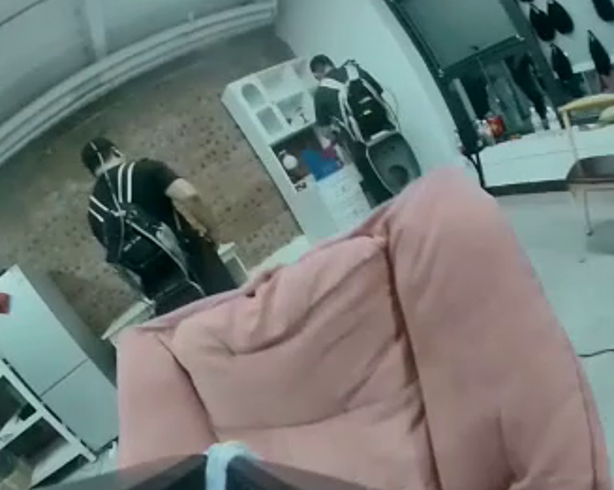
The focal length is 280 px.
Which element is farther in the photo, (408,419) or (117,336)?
(117,336)

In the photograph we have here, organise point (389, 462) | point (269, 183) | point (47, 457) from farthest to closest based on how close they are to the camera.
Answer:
point (269, 183) → point (47, 457) → point (389, 462)

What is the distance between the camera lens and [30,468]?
3.513 feet

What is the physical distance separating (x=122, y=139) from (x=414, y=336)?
2.763 metres

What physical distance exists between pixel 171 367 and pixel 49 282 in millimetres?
2190

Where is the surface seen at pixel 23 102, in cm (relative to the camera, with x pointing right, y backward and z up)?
(-229.4, -165.3, 147.0)

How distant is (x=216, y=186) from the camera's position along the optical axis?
262.1 cm

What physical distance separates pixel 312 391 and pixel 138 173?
1270 millimetres

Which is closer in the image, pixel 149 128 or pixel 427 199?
pixel 427 199

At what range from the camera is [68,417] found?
4.203 feet

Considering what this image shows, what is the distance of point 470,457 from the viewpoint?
244 millimetres

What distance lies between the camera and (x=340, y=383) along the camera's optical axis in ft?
1.169

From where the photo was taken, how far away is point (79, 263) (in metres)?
1.925

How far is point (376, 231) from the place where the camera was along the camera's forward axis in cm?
38.9

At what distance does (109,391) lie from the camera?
1.485 m

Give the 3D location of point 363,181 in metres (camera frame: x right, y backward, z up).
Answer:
(0.503, -2.643, 0.567)

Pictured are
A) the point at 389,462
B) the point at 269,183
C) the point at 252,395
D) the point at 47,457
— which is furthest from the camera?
the point at 269,183

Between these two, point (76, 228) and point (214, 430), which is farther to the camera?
point (76, 228)

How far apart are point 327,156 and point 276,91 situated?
79.3cm

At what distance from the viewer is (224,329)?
1.287 feet

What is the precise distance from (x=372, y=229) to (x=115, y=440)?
7.670ft

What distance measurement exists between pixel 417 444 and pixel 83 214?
2694 millimetres

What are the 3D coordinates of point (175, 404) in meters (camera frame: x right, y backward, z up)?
(-0.211, -0.383, -0.265)
